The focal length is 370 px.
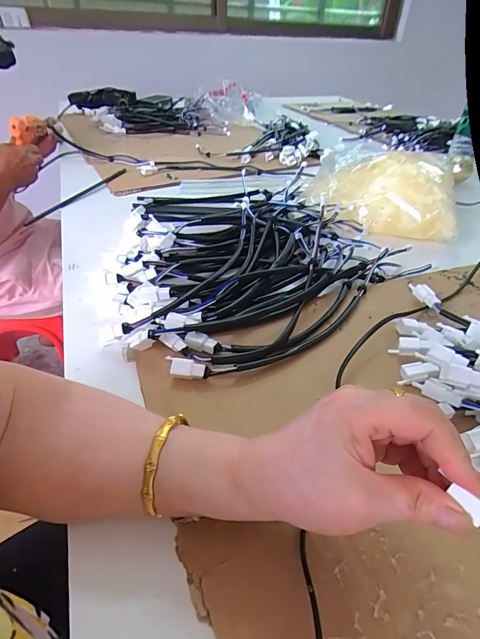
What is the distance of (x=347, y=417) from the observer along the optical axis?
0.18m

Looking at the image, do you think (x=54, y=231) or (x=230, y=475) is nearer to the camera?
(x=230, y=475)

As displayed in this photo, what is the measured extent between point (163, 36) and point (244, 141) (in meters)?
1.17

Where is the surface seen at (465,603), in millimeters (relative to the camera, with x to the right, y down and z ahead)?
(128, 161, 208)

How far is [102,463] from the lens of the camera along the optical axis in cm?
21.0

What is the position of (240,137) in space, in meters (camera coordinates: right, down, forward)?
(0.003, -0.523, 1.053)

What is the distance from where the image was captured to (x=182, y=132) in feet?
3.60

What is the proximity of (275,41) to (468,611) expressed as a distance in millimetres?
2817

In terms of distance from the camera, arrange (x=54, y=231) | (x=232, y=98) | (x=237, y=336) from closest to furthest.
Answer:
1. (x=237, y=336)
2. (x=54, y=231)
3. (x=232, y=98)

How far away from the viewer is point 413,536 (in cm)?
23.2

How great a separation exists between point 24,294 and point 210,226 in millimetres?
591

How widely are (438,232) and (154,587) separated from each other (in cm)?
57.5

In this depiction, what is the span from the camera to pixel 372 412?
0.18 meters

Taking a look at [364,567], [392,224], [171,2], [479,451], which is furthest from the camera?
[171,2]

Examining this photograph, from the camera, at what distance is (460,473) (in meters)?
0.17

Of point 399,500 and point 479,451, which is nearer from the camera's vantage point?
point 399,500

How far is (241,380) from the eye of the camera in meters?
0.33

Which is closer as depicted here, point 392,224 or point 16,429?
point 16,429

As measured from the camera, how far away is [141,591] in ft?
0.69

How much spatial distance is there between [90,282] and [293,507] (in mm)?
329

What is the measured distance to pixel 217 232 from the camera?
540mm

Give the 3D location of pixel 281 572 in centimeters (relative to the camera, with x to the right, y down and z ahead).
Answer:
(2.4, 14.7, 21.3)

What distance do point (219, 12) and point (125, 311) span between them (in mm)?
2309
